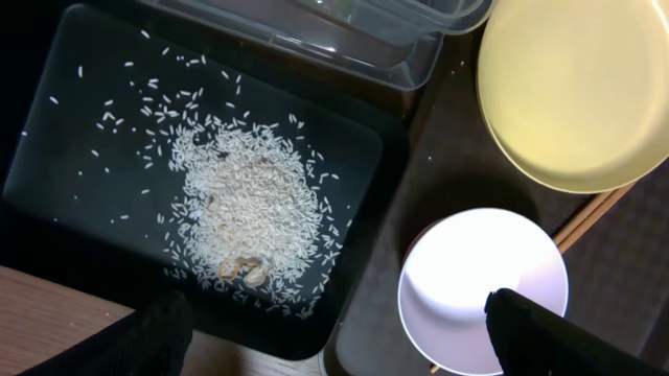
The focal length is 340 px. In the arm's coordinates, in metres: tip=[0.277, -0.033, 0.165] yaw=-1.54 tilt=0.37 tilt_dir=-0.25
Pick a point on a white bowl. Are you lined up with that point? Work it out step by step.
White bowl: pixel (481, 287)
Where the gripper would land: (311, 209)
Offset right in the image ≈ 0.142 m
Offset up in the image ≈ -0.066 m
Image right, in the arm's axes = (cos(yaw), sin(yaw)) = (cos(-1.54), sin(-1.54)) = (0.031, -1.000)
Image up, in the arm's axes = (-sin(yaw), cos(yaw)) = (1.000, 0.031)
Move = offset right × image right + offset up × image up = 0.142 × (0.031, -1.000) + (-0.066) × (1.000, 0.031) = (-0.062, -0.144) m
Goal = tip + move = (0.277, -0.033) + (-0.062, -0.144) = (0.215, -0.177) m
Length of the move = √((-0.062)² + (-0.144)²) = 0.157 m
Lined up (within 0.02 m)? 0.157 ≥ 0.02, so no
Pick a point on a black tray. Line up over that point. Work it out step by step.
Black tray: pixel (63, 124)
Where the gripper would land: (311, 209)
Offset right in the image ≈ -0.181 m
Offset up in the image ≈ 0.063 m
Image right, in the arm's axes = (cos(yaw), sin(yaw)) = (cos(-1.54), sin(-1.54)) = (0.031, -1.000)
Image up, in the arm's axes = (-sin(yaw), cos(yaw)) = (1.000, 0.031)
Move = offset right × image right + offset up × image up = -0.181 × (0.031, -1.000) + 0.063 × (1.000, 0.031) = (0.057, 0.183) m
Goal = tip + move = (0.277, -0.033) + (0.057, 0.183) = (0.334, 0.150) m
Length of the move = √(0.057² + 0.183²) = 0.192 m
Lined up before moving (within 0.02 m)? 0.192 ≥ 0.02, so no
